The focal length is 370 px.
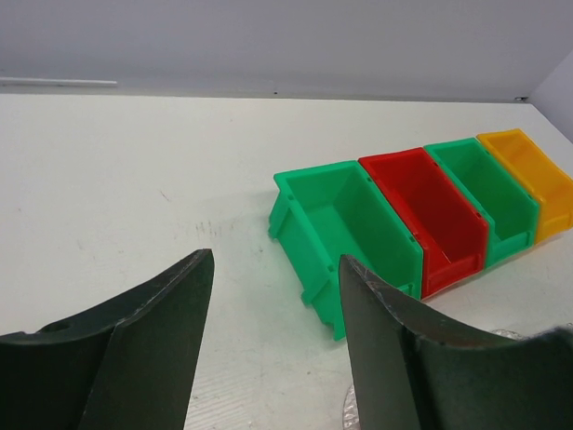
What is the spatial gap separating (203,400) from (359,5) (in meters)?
0.60

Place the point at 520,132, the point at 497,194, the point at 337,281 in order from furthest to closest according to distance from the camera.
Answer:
the point at 520,132 → the point at 497,194 → the point at 337,281

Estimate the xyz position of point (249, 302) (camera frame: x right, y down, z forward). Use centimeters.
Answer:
(-3.9, 9.3, 39.1)

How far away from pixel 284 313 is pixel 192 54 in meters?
0.41

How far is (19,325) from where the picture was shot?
0.32m

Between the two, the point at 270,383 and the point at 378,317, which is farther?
the point at 270,383

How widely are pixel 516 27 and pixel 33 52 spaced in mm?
856

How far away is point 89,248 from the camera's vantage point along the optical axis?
0.38 meters

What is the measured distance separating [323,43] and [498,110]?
1.546 ft

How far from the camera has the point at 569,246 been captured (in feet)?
1.97

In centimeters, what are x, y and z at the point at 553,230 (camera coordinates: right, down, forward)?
(40.5, 2.3, 55.0)

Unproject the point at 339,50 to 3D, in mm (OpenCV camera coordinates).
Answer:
(92, -288, 642)

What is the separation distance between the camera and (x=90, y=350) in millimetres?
60

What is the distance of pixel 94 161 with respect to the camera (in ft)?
1.45

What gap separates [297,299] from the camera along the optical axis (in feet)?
1.34

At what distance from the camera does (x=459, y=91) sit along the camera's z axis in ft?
2.76

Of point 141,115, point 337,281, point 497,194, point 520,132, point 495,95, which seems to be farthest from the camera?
point 495,95

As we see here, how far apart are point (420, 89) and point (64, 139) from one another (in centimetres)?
68.6

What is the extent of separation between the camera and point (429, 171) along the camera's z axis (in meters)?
0.50

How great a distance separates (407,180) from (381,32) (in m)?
0.29

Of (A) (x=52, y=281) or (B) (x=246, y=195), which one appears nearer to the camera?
(A) (x=52, y=281)

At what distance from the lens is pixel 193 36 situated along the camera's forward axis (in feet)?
1.76

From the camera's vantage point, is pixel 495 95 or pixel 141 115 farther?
pixel 495 95
